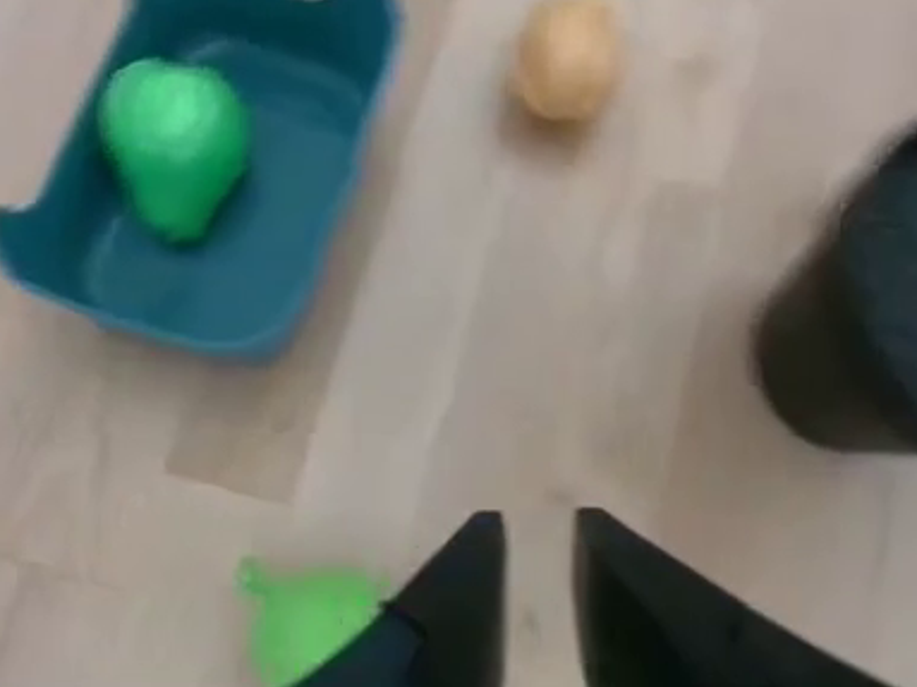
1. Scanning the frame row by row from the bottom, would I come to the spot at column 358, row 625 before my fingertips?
yes
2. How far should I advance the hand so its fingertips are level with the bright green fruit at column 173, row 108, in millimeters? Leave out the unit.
190
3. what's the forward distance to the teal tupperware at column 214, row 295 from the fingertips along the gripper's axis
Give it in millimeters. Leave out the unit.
201
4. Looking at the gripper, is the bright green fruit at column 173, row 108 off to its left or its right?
left
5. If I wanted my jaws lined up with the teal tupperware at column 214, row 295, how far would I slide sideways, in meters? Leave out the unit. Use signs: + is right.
-0.106
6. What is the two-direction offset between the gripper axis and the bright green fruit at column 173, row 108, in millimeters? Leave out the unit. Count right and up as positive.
[-110, 58]
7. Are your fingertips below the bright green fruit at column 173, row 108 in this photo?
yes
